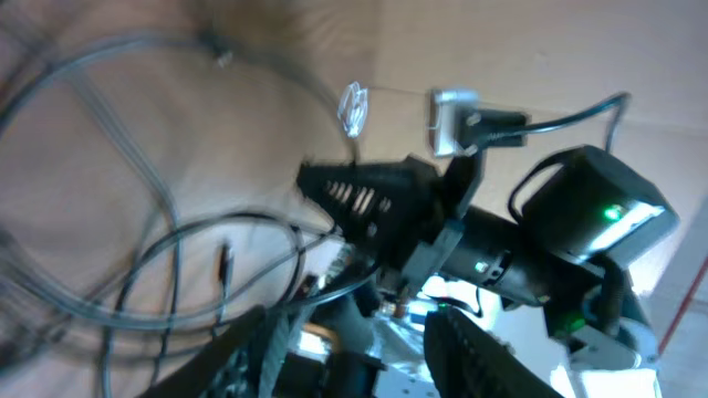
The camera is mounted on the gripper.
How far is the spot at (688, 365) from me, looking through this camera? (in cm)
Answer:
240.4 cm.
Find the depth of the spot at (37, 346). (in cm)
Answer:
19.0 cm.
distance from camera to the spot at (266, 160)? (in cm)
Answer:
41.4 cm.
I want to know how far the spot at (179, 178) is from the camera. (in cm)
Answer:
27.5 cm.
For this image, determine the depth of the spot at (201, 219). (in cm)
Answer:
31.4 cm.
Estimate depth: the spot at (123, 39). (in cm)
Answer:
20.6 cm.
